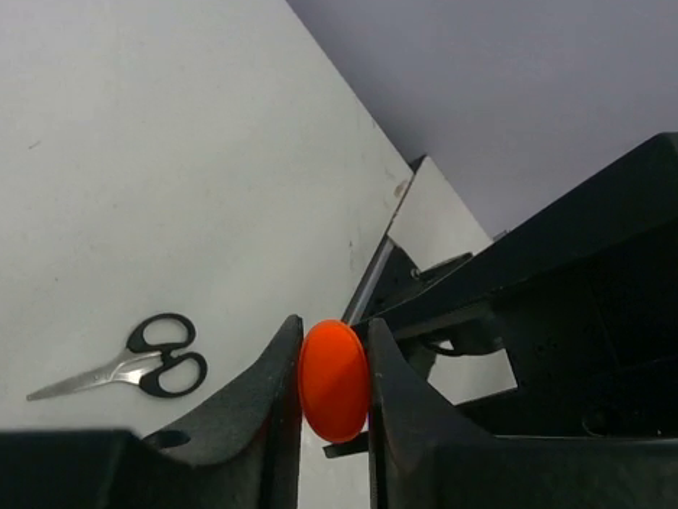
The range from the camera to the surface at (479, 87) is 70 centimeters.
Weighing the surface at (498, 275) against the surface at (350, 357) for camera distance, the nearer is the surface at (350, 357).
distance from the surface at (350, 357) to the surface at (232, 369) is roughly 32 centimeters
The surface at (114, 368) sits 37 centimeters from the camera.
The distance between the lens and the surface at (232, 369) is 43 centimeters.
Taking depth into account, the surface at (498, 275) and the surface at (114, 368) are 29 centimeters apart.
